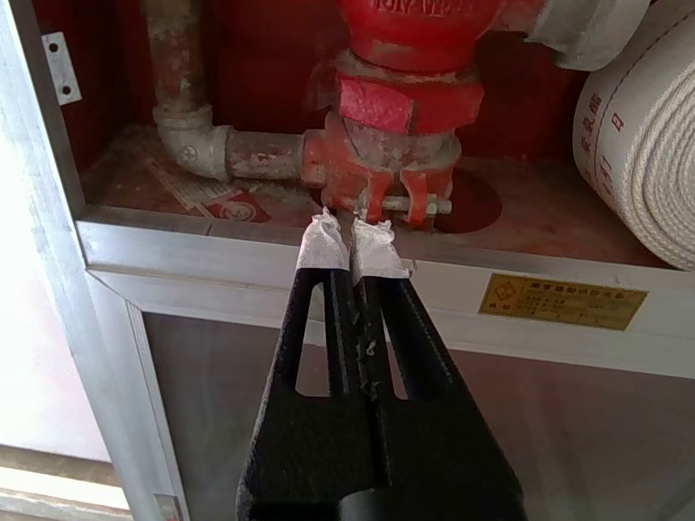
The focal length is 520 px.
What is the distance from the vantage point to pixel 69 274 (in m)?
0.363

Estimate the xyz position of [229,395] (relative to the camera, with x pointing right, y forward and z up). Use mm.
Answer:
(-100, 437, -113)

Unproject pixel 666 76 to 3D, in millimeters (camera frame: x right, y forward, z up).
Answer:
(172, 297, 100)

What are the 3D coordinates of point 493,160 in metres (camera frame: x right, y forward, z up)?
(0.124, 0.463, 0.086)

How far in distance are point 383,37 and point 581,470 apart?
1.264ft

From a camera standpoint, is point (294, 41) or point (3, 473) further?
point (3, 473)

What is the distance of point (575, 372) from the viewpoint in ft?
1.247

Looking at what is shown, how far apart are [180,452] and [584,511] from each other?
0.385 meters

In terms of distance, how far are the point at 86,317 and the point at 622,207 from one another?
38.1cm

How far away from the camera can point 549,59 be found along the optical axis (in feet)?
1.351

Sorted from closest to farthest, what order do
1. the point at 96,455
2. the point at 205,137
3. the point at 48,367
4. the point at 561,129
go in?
1. the point at 205,137
2. the point at 561,129
3. the point at 48,367
4. the point at 96,455

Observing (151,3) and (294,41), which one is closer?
(151,3)

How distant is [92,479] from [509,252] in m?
0.981

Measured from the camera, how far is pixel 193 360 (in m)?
0.412

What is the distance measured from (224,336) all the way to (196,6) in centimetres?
22.6

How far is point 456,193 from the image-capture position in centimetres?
41.3

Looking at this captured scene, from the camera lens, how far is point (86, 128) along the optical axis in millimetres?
363

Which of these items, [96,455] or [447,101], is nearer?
[447,101]

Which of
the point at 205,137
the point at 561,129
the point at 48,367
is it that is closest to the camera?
the point at 205,137

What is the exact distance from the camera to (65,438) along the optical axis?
37.34 inches

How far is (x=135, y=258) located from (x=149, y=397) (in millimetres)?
166

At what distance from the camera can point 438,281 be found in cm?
33.7

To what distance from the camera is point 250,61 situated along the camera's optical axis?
0.428 m
